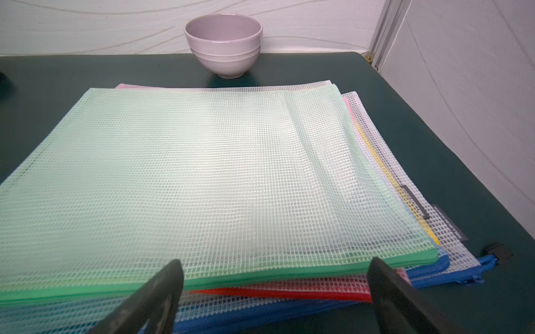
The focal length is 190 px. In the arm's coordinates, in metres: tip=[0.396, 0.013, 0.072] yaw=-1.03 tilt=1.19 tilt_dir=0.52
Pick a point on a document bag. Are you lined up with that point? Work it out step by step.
Document bag: at (202, 173)
Going straight down, the gripper lands at: (271, 295)
Offset right in the image ≈ -0.072 m
Offset up in the image ≈ 0.100 m
Image right, in the arm's axes = (cos(yaw), sin(yaw)) = (cos(-1.03), sin(-1.03)) = (0.515, -0.857)
Image up, in the arm's axes = (-sin(yaw), cos(yaw)) = (0.857, 0.515)
Move = offset right × image right + offset up × image up = -0.072 × (0.515, -0.857) + 0.100 × (0.857, 0.515) = (0.049, 0.113) m
Goal = tip + move = (0.396, 0.013) + (0.049, 0.113) = (0.445, 0.126) m
Distance to move = √(0.049² + 0.113²) = 0.123 m
Lined up (within 0.02 m)? 0.123 ≥ 0.02, so no
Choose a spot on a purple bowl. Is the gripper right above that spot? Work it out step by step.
Purple bowl: at (222, 43)
Going straight down, the gripper lands at: (271, 295)
Offset right in the image ≈ -0.069 m
Offset up in the image ≈ 0.258 m
Image right, in the arm's axes = (cos(yaw), sin(yaw)) = (cos(-1.03), sin(-1.03)) = (0.515, -0.857)
Image up, in the arm's axes = (-sin(yaw), cos(yaw)) = (0.857, 0.515)
Move = offset right × image right + offset up × image up = -0.069 × (0.515, -0.857) + 0.258 × (0.857, 0.515) = (0.186, 0.192) m
Goal = tip + move = (0.396, 0.013) + (0.186, 0.192) = (0.582, 0.205) m
Distance to move = √(0.186² + 0.192²) = 0.267 m
Lined up (within 0.02 m)? 0.267 ≥ 0.02, so no
